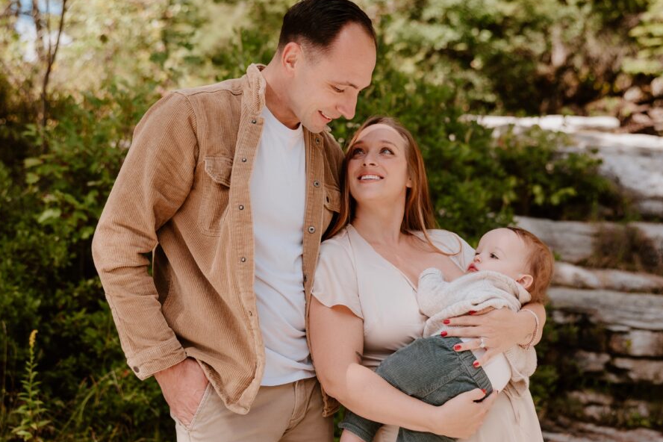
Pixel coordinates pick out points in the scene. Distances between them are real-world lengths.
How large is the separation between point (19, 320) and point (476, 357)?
251 cm

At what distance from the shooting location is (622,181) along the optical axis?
666 centimetres

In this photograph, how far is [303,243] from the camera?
214 cm

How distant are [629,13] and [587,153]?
6.89 metres

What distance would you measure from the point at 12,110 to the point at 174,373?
461 centimetres

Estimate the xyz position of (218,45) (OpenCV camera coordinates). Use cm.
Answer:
(-203, -315, 1156)

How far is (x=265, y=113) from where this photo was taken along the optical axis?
6.87 ft

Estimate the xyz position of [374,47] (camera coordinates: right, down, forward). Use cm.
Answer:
(14, -56, 208)

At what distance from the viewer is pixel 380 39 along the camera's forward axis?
449cm

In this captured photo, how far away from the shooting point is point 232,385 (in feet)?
6.31

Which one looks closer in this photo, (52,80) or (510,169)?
(510,169)

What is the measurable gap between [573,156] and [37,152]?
469 cm

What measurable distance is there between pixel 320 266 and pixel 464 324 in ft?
1.64

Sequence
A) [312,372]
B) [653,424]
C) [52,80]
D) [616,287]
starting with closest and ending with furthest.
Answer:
1. [312,372]
2. [653,424]
3. [616,287]
4. [52,80]

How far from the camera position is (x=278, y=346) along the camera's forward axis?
2052mm

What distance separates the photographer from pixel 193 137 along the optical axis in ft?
6.26

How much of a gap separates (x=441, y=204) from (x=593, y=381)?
212 centimetres

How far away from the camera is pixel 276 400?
2.05m

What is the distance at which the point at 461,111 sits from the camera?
14.0ft

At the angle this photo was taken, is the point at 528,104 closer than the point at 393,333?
No

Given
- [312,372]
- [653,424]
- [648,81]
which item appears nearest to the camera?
[312,372]

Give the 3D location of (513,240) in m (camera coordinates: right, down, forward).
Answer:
(0.67, 0.07, 2.39)

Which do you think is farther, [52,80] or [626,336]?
[52,80]
